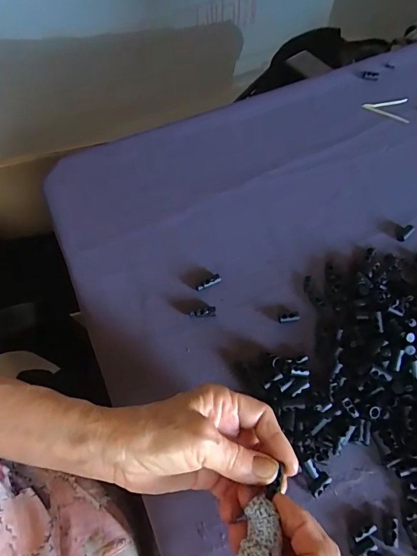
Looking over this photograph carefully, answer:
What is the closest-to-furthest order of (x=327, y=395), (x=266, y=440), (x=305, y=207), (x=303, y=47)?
1. (x=266, y=440)
2. (x=327, y=395)
3. (x=305, y=207)
4. (x=303, y=47)

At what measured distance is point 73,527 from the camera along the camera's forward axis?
0.284m

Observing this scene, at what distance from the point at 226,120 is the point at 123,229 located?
0.193 meters

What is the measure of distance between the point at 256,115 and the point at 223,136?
0.172 feet

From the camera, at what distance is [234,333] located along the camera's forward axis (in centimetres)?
35.2

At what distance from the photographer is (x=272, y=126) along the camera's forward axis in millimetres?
457

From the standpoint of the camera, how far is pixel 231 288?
372 mm

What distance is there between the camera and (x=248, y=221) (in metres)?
0.407

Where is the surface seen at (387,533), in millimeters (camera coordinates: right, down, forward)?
(128, 182, 279)

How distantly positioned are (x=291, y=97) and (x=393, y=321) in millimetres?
306

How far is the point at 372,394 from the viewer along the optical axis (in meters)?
0.310

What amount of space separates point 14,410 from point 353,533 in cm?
24.9

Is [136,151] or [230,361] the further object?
[136,151]

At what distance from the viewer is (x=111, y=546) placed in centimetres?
28.5

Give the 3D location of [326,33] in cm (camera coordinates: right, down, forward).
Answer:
(24.3, -50.3, 78.9)

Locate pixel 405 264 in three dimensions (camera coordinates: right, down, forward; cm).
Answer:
(19.2, -1.4, 37.6)

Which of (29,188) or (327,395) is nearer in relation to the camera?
(327,395)

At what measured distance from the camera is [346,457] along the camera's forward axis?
0.306 meters

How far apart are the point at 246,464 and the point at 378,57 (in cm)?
54.3

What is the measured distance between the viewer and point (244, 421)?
264 mm

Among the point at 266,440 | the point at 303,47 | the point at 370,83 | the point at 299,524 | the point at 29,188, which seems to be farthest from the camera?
the point at 29,188

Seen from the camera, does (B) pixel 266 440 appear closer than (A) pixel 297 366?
Yes

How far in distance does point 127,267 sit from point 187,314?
0.078m
